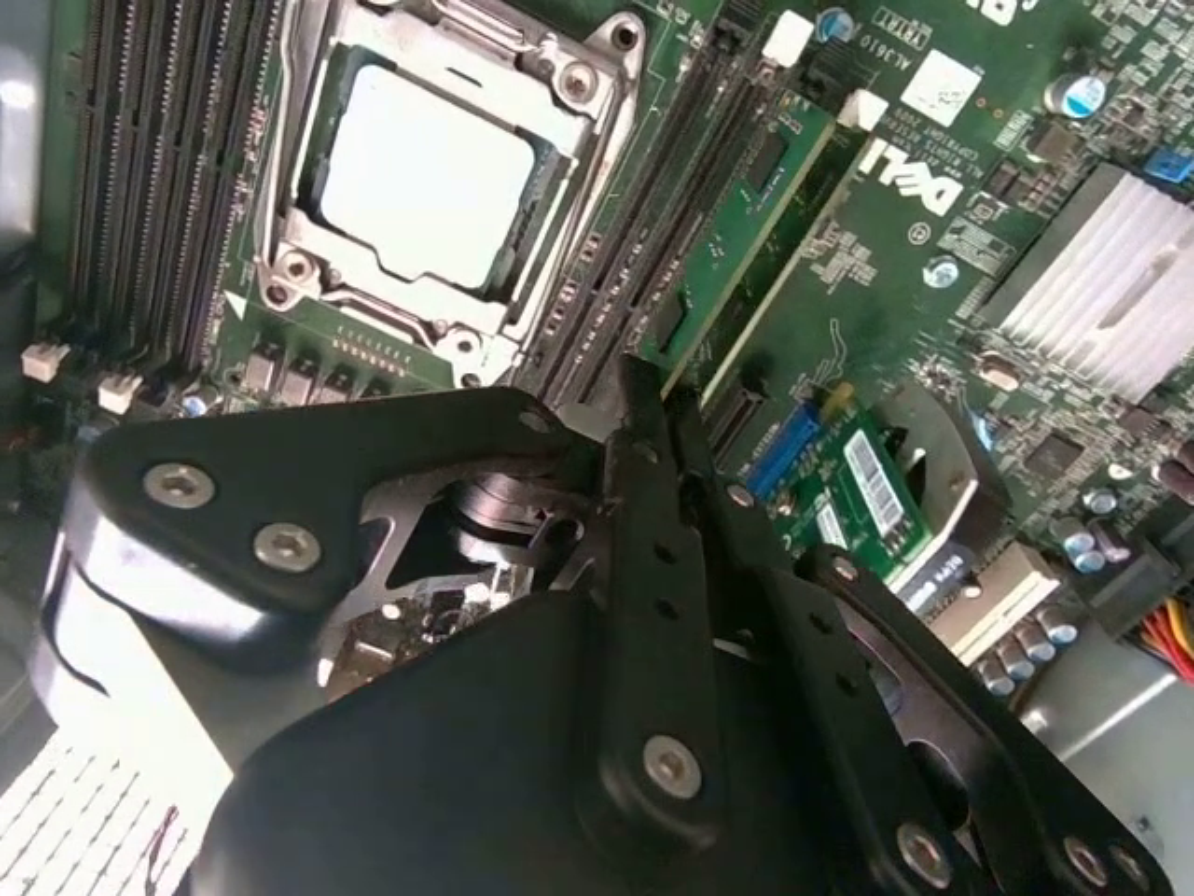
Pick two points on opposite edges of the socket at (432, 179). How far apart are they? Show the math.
Actual size ~ 7.6 cm
Edge pixels: (279, 154), (595, 207)
Size in the image = sqrt((595 - 279)**2 + (207 - 154)**2) = 320 px
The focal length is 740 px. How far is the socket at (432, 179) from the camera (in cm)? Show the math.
Depth = focal length * actual size / size in the image = 740 * 7.6 / 320 = 17.6 cm
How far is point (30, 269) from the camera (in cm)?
19.9
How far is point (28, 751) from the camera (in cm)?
19.1
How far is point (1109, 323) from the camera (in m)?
0.17
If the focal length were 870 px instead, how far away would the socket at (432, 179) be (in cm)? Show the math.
Depth = focal length * actual size / size in the image = 870 * 7.6 / 320 = 20.7 cm
